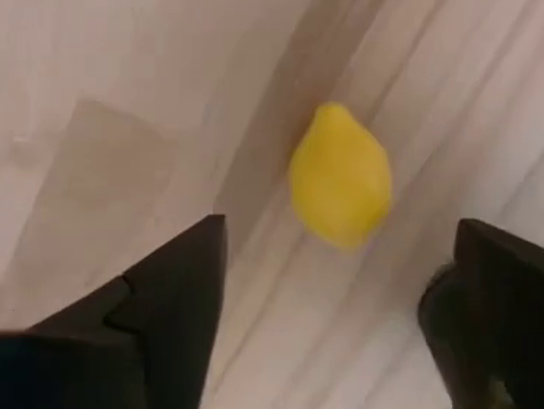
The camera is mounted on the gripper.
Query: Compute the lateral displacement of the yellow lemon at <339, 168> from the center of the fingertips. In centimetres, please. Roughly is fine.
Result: 1 centimeter right.
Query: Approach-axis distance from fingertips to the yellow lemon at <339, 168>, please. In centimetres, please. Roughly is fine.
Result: 8 centimeters.
